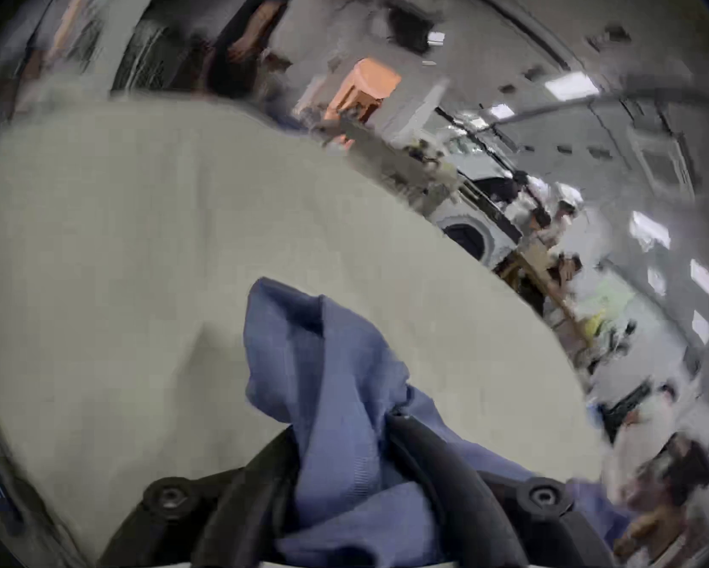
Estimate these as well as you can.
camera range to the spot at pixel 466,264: 30.5 inches.
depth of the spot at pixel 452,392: 9.8 inches.
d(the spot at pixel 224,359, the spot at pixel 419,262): 17.0 inches.
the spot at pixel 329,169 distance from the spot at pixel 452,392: 26.7 inches.
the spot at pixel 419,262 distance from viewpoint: 19.7 inches.
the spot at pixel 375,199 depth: 28.6 inches.
